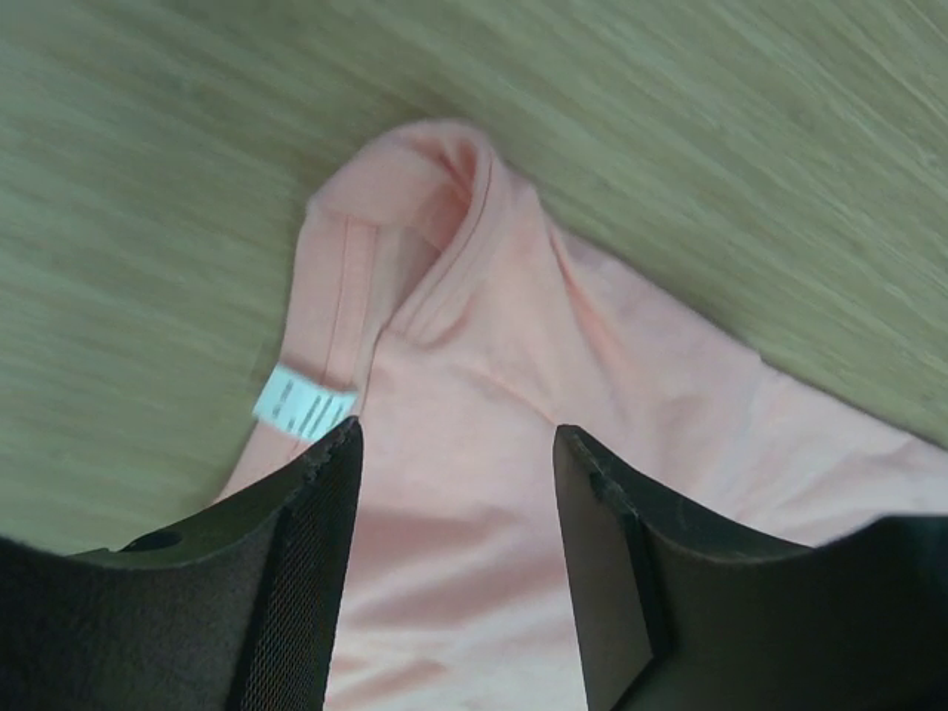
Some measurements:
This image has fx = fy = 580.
Q: For alignment with the collar, what lateral step should the arm take?
A: left by 0.5 inches
Q: Is the white label sitting left or right of the fingertips?
A: left
Q: remaining gripper advance to the white label?
A: 1.8 inches
